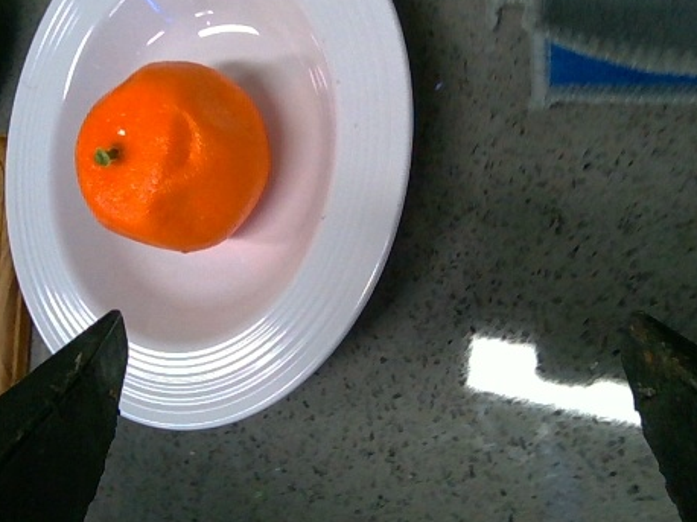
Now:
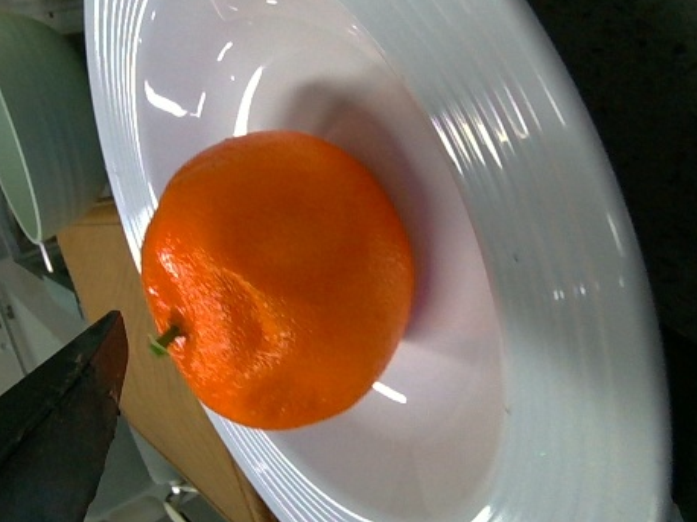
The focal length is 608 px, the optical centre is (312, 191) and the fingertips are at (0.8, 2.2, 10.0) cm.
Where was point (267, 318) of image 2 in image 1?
[196, 149]
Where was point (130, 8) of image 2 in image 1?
out of view
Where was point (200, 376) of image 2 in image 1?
[118, 187]
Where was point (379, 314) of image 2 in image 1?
[251, 179]
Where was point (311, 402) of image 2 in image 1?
[190, 224]
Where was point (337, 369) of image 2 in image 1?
[217, 203]
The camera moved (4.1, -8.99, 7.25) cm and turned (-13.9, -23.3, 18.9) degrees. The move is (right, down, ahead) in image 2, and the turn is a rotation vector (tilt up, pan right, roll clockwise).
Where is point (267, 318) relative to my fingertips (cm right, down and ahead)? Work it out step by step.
Match in image 1: (196, 149)
Lens distortion: small
Corrected for the turn = (196, 149) rotated by (13.9, 23.3, -18.9) degrees = (410, -4)
Disparity in y = -4 - 318 = -322 px
Pixels from centre = -4 - 191 = -195 px
Depth = (focal length * move down - pixels from centre * move ahead) / disparity = (608 * (-8.99) - (-195) * 7.25) / (-322) = (-5465.92 - (-1413.75)) / (-322) = -4052.17 / (-322) = 12.6 cm
Right of the camera = (x - centre x) * depth / focal length = (267 - 312) * 12.6 / 608 = -0.9 cm
Down from the camera = (y - centre y) * depth / focal length = (318 - 191) * 12.6 / 608 = 2.6 cm
Offset = (right, down, depth) - fingertips = (-0.9, 2.6, 12.6) - (0.8, 2.2, 10.0) = (-1.7, 0.4, 2.6) cm
Between the fingers? no
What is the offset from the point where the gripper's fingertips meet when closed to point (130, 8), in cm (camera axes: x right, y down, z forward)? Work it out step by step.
Match in image 1: out of view, so can't triangulate
Depth by eye ~ 18.8 cm
Right of the camera = (x - centre x) * depth / focal length = (130 - 312) * 18.8 / 608 = -5.6 cm
Down from the camera = (y - centre y) * depth / focal length = (8 - 191) * 18.8 / 608 = -5.7 cm
Offset = (right, down, depth) - fingertips = (-5.6, -5.7, 18.8) - (0.8, 2.2, 10.0) = (-6.4, -7.9, 8.8) cm
Between the fingers? no
